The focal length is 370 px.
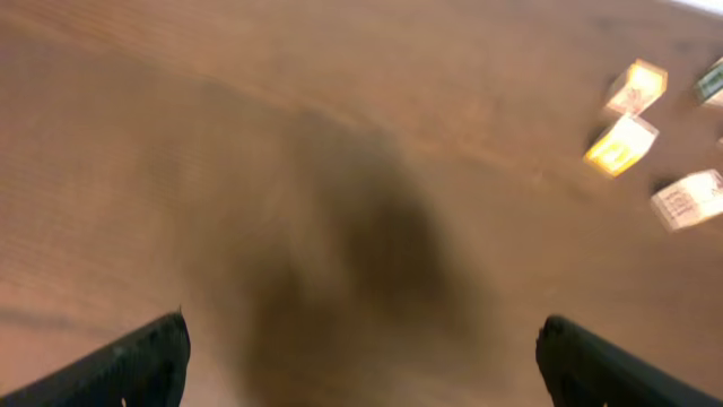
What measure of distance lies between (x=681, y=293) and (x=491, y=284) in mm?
142

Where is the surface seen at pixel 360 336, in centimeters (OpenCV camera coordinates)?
(-0.2, 7.6, 21.2)

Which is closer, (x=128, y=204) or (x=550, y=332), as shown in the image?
(x=550, y=332)

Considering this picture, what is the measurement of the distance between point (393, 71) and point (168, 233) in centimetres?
22.0

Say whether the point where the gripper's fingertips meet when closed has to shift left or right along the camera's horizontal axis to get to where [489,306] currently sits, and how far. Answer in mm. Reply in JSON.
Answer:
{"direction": "right", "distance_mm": 80}

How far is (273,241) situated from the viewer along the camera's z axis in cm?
23.1

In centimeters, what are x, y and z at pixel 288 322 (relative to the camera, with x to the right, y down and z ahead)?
(-4.3, 6.8, 21.0)

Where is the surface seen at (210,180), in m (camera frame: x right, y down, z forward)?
(-0.103, -0.016, 0.246)

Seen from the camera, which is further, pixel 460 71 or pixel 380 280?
pixel 460 71

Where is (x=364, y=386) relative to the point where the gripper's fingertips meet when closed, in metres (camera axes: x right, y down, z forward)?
(0.001, 0.066, 0.105)

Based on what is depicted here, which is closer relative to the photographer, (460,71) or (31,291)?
(31,291)

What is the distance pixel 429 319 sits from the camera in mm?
222

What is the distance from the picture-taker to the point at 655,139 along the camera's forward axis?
32.8 centimetres

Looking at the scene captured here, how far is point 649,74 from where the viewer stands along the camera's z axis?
323 millimetres

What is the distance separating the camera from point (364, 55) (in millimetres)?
325

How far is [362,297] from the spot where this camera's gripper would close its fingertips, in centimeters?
12.9

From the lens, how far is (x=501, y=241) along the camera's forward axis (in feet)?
0.837

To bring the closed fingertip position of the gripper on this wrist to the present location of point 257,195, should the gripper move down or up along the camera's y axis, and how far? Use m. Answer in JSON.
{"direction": "up", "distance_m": 0.040}

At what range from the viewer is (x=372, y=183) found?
26.2 centimetres

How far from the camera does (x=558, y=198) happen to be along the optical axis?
280 millimetres

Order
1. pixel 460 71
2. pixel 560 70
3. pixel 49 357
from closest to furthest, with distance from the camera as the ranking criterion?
pixel 49 357 < pixel 460 71 < pixel 560 70

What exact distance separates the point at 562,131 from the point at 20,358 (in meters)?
0.394

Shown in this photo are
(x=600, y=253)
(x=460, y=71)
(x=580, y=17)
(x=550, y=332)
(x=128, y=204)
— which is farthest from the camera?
(x=580, y=17)

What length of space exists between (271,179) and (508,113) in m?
0.209

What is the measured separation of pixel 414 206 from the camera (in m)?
0.259

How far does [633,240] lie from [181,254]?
12.42 inches

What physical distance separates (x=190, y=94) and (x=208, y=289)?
0.154m
